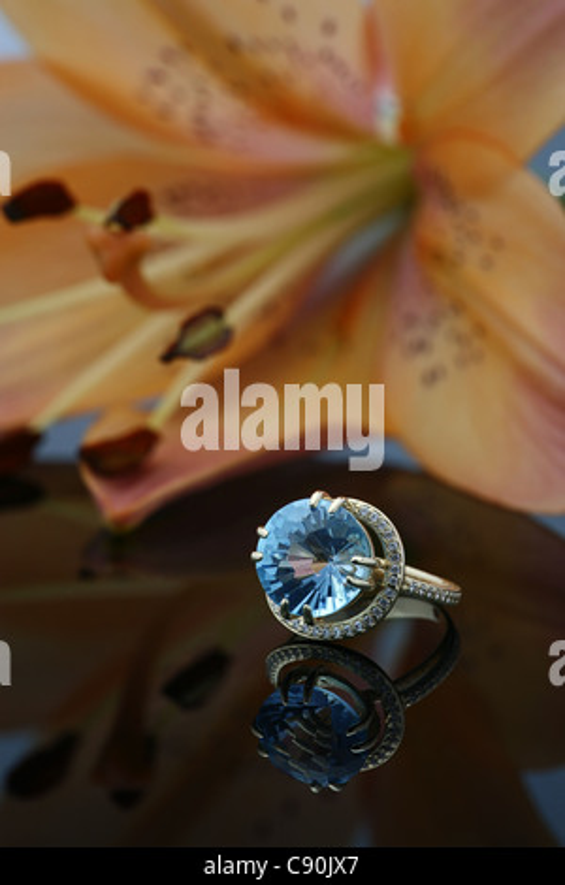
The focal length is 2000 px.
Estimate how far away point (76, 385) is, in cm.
26.1
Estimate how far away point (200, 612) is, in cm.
22.0
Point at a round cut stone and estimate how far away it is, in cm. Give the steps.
Location: (313, 558)
Edge pixels: (300, 612), (326, 499)
Apparent size = √((326 − 300)² + (612 − 499)²) = 116 px
True size ≈ 1.3 cm
Depth = focal length × true size / apparent size = 2000 × 1.3 / 116 = 22.4 cm
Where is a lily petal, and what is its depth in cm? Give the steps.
Location: (268, 368)
Edge pixels: (106, 518), (381, 315)
Apparent size = √((381 − 106)² + (518 − 315)²) = 342 px
True size ≈ 4.5 cm
Depth = focal length × true size / apparent size = 2000 × 4.5 / 342 = 26.3 cm
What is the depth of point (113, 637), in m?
0.215
